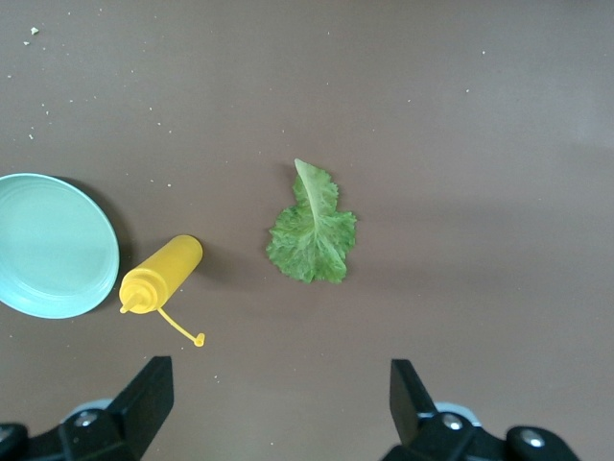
From the viewpoint of this photo, the point at (274,254) is 19.7 in away.
The distance between the lens and the crinkled green lettuce leaf at (313,230) is 18.9 in.
Out of the point at (307,380) and the point at (389,49), the one further from the camera is the point at (307,380).
The point at (274,254) and the crinkled green lettuce leaf at (313,230) sit about 2.5 in from each other.
Of the point at (536,283) and the point at (55,29), the one farther from the camera is the point at (536,283).
